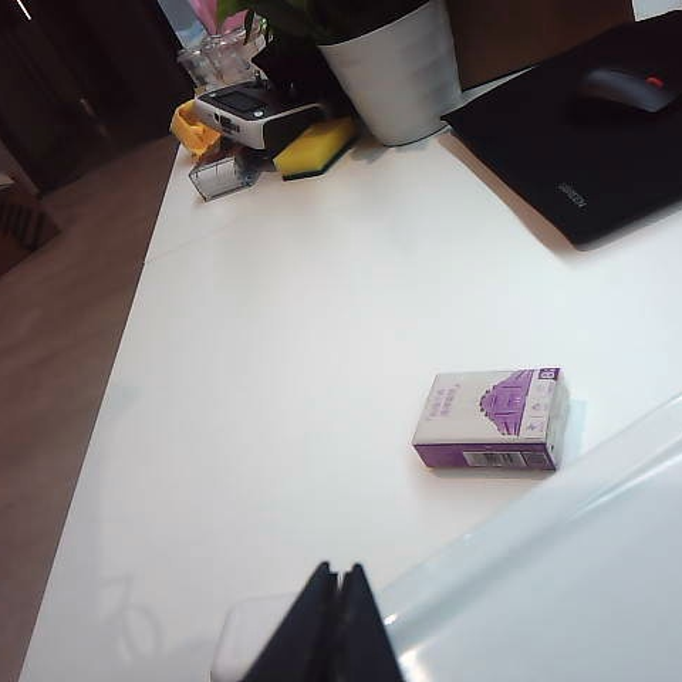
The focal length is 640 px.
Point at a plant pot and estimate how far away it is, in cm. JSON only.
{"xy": [397, 71], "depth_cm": 72.2}
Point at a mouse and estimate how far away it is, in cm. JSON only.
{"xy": [645, 91], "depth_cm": 53.7}
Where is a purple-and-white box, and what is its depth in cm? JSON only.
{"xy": [500, 419], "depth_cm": 33.5}
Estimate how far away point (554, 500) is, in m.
0.320
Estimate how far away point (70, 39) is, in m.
4.614
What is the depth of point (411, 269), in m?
0.547
